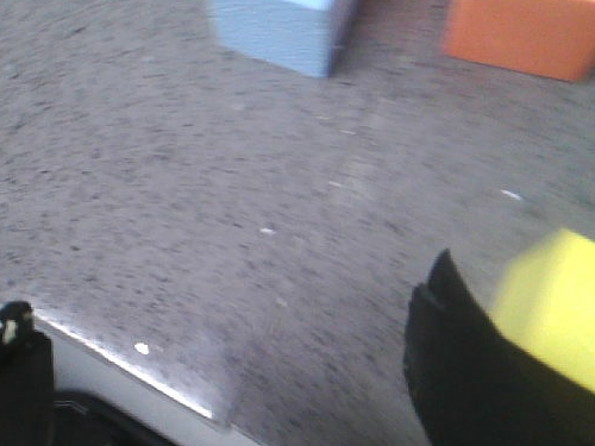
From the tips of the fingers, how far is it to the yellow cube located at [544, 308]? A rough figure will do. 0.13 metres
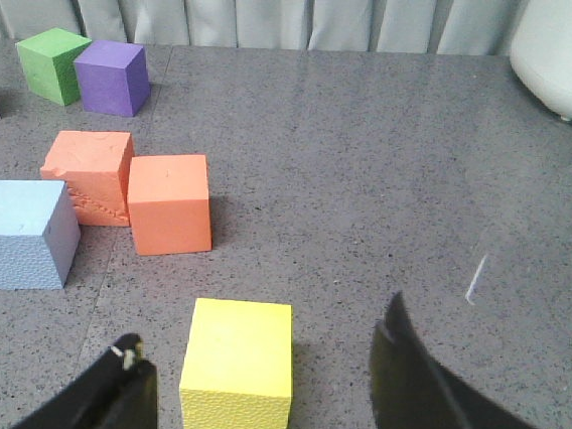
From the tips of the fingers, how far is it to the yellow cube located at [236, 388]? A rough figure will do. 0.16 metres
